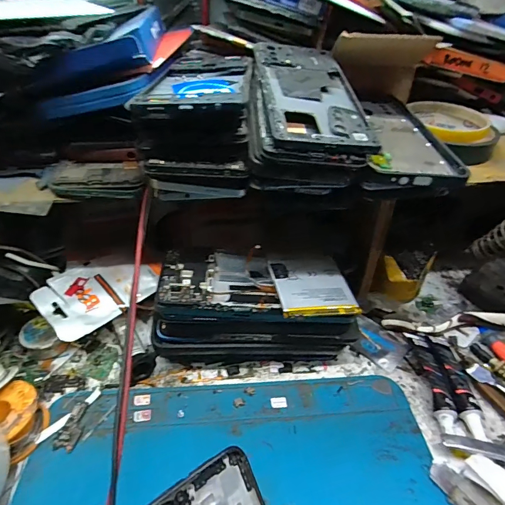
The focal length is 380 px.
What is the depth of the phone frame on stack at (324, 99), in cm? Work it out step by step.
Edge pixels: (266, 132), (375, 133)
True size ≈ 8.3 cm
Size in the image = √((375 - 266)² + (133 - 132)²) = 109 px
Distance from the camera = focal length × true size / size in the image = 380 × 8.3 / 109 = 28.9 cm
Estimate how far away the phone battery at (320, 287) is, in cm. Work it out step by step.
Edge pixels: (269, 257), (361, 312)
True size ≈ 9.1 cm
Size in the image = √((361 - 269)² + (312 - 257)²) = 107 px
Distance from the camera = focal length × true size / size in the image = 380 × 9.1 / 107 = 32.3 cm
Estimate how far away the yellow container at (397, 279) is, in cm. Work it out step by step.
Edge pixels: (370, 292), (435, 253)
True size ≈ 8.1 cm
Size in the image = √((435 - 370)² + (292 - 253)²) = 76 px
Distance from the camera = focal length × true size / size in the image = 380 × 8.1 / 76 = 40.5 cm
